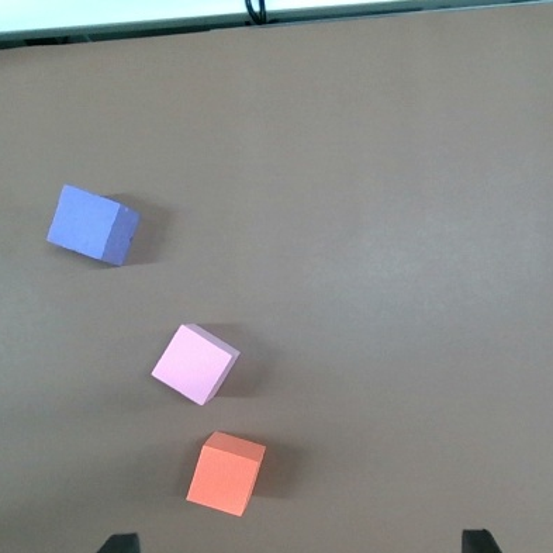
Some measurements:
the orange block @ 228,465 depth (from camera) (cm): 54.9
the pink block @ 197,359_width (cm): 6.5
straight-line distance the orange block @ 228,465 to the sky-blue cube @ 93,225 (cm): 27.3
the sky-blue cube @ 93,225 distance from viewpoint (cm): 53.6
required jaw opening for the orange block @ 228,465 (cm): 6.1
